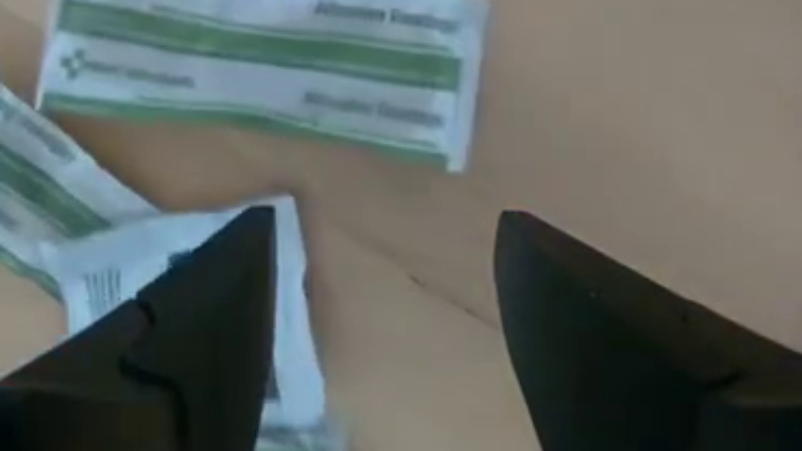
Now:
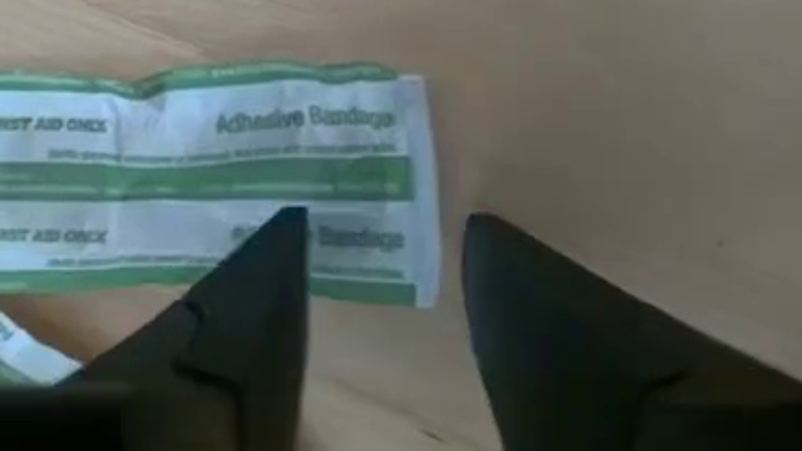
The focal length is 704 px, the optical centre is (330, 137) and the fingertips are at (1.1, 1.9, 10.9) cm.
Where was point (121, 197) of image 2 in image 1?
[212, 53]
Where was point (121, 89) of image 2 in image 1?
out of view
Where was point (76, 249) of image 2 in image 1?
[164, 89]
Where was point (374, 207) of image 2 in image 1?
[425, 93]
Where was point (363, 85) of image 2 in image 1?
out of view
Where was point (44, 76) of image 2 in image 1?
out of view
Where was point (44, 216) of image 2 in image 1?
[138, 58]
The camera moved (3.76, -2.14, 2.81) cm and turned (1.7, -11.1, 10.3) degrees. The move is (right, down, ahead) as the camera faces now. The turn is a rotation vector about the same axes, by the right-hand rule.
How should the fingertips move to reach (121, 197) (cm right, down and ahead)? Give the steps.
In image 1: (212, 53)
Lens distortion: small
Without the rotation = (212, 53) rotated by (-1.7, 11.1, -10.3) degrees = (338, 85)
Shift in x = 338 - 121 = 217 px
Pixels from centre = 338 - 330 = 8 px
Depth = (focal length * move right - pixels from centre * move ahead) / shift = (704 * 3.76 - 8 * 2.81) / 217 = (2647.04 - 22.48) / 217 = 2624.56 / 217 = 12.1 cm
Right of the camera = (x - centre x) * depth / focal length = (121 - 330) * 12.1 / 704 = -3.6 cm
Down from the camera = (y - centre y) * depth / focal length = (197 - 137) * 12.1 / 704 = 1.0 cm
Offset = (right, down, depth) - fingertips = (-3.6, 1.0, 12.1) - (1.1, 1.9, 10.9) = (-4.7, -0.9, 1.2) cm
Between the fingers? maybe
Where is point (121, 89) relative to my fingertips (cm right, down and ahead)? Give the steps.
In image 1: out of view, so can't triangulate
Depth by eye: about 11.7 cm
Right of the camera = (x - centre x) * depth / focal length = (121 - 330) * 11.7 / 704 = -3.5 cm
Down from the camera = (y - centre y) * depth / focal length = (89 - 137) * 11.7 / 704 = -0.8 cm
Offset = (right, down, depth) - fingertips = (-3.5, -0.8, 11.7) - (1.1, 1.9, 10.9) = (-4.6, -2.7, 0.8) cm
Between the fingers? no
